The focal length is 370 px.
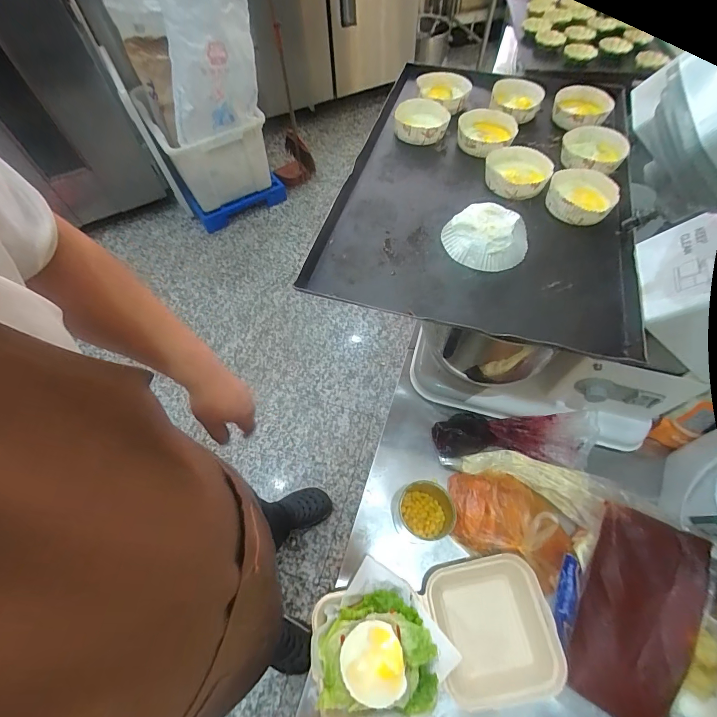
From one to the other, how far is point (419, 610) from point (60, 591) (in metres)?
0.434

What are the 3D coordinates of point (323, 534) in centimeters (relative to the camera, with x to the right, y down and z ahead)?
(-12.1, 61.4, 130.0)

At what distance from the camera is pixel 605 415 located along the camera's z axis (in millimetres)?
606

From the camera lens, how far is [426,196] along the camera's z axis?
582 millimetres

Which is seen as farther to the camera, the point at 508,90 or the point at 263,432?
the point at 263,432

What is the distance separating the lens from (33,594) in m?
0.170

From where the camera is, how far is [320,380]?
5.204 ft

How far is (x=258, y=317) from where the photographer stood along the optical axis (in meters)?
1.770

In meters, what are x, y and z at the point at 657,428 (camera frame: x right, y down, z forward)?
(0.498, 0.117, 0.618)

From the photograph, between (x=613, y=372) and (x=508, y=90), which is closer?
(x=613, y=372)

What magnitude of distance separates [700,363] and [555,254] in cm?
22.5

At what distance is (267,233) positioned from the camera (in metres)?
2.060

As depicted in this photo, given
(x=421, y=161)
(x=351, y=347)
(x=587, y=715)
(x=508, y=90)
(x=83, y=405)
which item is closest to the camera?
(x=83, y=405)

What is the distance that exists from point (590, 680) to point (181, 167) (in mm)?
2340

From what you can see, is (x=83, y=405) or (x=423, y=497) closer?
(x=83, y=405)

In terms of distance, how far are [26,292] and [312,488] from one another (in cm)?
124.4

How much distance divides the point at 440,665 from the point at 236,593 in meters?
0.295

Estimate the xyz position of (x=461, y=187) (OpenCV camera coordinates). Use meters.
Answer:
(0.162, -0.269, 0.585)

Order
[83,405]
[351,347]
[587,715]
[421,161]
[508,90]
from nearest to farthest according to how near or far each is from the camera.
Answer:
[83,405]
[587,715]
[421,161]
[508,90]
[351,347]

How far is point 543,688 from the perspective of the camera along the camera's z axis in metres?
0.444

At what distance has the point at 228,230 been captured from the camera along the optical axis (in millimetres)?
2051

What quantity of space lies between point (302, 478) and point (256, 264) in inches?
45.51

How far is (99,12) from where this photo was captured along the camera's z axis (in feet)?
5.882
